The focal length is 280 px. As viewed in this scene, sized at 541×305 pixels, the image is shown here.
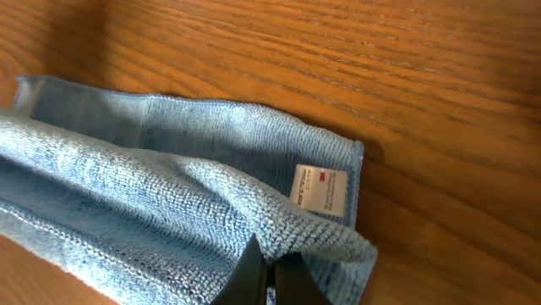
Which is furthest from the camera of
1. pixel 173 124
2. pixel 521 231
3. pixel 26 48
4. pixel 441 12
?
pixel 26 48

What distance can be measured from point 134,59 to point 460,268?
0.241 m

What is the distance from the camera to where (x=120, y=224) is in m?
0.159

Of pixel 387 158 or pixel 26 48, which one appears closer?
pixel 387 158

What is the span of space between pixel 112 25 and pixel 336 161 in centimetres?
21.3

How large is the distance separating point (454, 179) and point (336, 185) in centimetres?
5.5

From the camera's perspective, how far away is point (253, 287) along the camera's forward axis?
6.3cm

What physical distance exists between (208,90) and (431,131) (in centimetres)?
13.3

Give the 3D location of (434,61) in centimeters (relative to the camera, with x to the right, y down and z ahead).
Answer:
(8.7, -4.7, 14.3)

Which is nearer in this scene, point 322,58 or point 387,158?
point 387,158

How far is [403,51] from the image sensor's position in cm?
14.9

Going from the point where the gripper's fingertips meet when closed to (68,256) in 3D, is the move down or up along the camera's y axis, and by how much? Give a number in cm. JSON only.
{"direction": "down", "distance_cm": 3.0}

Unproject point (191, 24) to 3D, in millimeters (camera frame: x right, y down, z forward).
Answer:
(-56, -93, 199)

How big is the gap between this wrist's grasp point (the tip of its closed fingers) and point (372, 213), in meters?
0.067

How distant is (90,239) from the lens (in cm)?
15.8

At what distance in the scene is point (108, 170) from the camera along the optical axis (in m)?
0.153

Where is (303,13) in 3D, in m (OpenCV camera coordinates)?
(0.023, -0.086, 0.172)

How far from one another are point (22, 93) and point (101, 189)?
0.156 m

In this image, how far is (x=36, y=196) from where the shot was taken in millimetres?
178

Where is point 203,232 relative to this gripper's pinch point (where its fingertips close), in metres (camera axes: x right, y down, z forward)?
(-0.032, 0.006, 0.042)

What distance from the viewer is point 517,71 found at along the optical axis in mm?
130

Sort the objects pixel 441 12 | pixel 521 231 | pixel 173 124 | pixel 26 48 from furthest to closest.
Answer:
pixel 26 48 > pixel 173 124 > pixel 441 12 > pixel 521 231

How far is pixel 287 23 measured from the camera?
0.174 metres

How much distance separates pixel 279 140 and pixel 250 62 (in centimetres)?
5.8

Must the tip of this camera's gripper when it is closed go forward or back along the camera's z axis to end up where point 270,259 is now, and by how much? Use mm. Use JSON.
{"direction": "back", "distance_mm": 19}

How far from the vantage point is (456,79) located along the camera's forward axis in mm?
138

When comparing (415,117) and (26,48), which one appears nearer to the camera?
(415,117)
